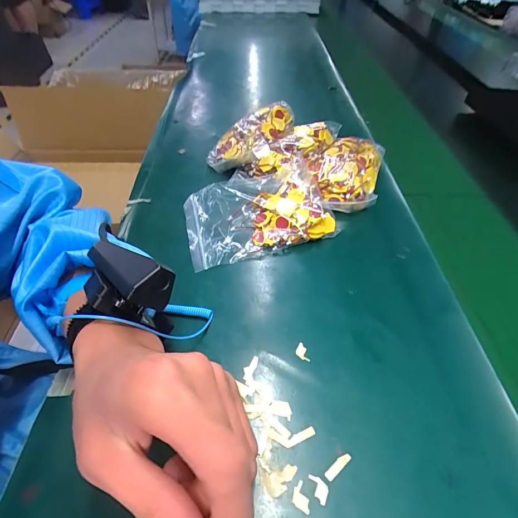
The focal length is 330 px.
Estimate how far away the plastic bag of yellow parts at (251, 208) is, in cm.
38.4
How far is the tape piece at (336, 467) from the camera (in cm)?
22.5
